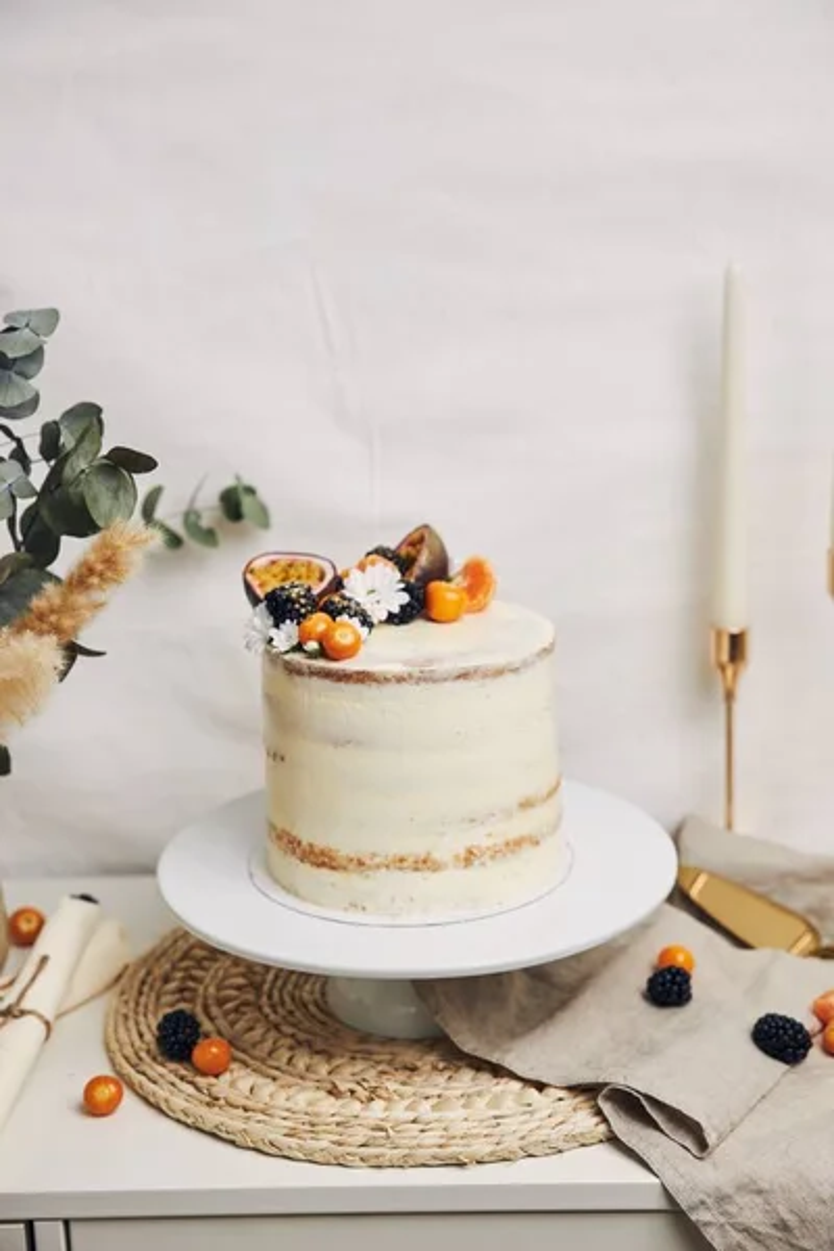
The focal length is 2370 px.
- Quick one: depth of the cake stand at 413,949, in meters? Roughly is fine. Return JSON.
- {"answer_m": 1.26}
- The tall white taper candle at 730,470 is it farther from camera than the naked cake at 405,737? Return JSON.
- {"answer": true}
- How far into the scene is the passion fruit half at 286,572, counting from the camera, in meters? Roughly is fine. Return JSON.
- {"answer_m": 1.41}
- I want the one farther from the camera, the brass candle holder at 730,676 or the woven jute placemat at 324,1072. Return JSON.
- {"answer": "brass candle holder"}
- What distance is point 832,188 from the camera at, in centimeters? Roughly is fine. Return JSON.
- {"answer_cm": 151}
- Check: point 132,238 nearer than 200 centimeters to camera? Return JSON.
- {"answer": true}
